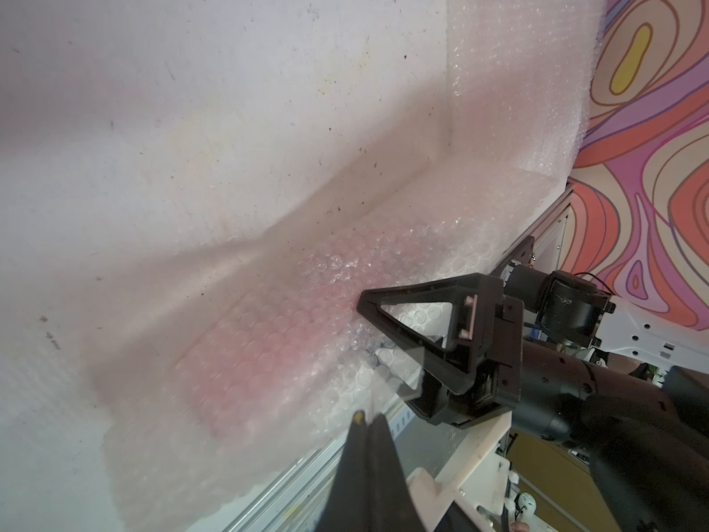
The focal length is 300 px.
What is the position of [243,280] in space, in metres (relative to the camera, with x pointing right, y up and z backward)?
(-0.071, -0.008, -0.193)

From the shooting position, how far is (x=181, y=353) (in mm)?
182

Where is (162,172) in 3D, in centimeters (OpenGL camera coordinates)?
(-9.3, 4.3, -14.7)

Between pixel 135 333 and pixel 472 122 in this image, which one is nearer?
pixel 135 333

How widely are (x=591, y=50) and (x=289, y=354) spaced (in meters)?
0.606

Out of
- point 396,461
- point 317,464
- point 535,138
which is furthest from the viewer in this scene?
point 535,138

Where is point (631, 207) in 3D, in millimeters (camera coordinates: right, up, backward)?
(545, 107, -562)

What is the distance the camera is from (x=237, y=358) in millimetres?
165

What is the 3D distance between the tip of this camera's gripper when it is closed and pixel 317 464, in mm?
268

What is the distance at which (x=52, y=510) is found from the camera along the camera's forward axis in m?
0.165

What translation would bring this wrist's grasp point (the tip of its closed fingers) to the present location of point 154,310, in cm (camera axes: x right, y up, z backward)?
(-11.1, 2.7, -6.9)

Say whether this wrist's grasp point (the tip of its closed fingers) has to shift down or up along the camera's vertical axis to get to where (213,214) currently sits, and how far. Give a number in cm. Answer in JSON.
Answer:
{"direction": "up", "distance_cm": 7.6}

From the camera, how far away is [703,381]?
0.180 meters

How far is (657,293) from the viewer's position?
0.599 metres

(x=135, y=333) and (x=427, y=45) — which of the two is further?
(x=427, y=45)

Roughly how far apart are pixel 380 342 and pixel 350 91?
0.157 meters

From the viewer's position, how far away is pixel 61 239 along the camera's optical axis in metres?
0.132

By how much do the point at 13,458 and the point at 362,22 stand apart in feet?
0.947

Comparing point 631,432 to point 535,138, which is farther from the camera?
point 535,138

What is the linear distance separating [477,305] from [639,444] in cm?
10.5

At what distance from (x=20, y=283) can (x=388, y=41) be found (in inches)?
9.38

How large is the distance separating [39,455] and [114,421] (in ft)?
0.097

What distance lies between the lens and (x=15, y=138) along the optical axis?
115 millimetres

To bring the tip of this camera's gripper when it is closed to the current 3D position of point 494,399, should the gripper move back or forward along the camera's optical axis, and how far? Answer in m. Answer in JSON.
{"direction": "forward", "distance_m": 0.068}

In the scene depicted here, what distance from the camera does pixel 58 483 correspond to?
163mm

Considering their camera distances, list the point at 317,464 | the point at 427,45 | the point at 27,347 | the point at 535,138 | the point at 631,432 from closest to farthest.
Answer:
the point at 27,347, the point at 631,432, the point at 427,45, the point at 317,464, the point at 535,138

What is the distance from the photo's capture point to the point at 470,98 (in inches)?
11.39
